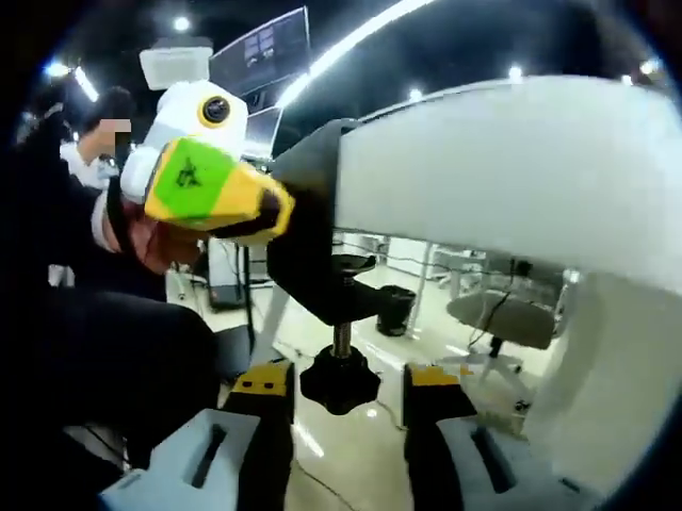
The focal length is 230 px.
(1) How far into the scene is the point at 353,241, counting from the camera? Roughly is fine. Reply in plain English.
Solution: Around 154 in.
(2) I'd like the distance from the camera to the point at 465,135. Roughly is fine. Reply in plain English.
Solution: Roughly 1 in.
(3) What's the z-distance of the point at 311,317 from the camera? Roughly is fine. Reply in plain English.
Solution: I'd say 63 in.
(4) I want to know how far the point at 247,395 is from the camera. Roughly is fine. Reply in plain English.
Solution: Depth: 3 in.
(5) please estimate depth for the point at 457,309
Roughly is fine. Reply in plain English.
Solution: About 33 in from the camera.
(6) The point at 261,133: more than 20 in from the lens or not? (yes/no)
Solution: yes
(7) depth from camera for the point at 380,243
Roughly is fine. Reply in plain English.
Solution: It's 149 in away.
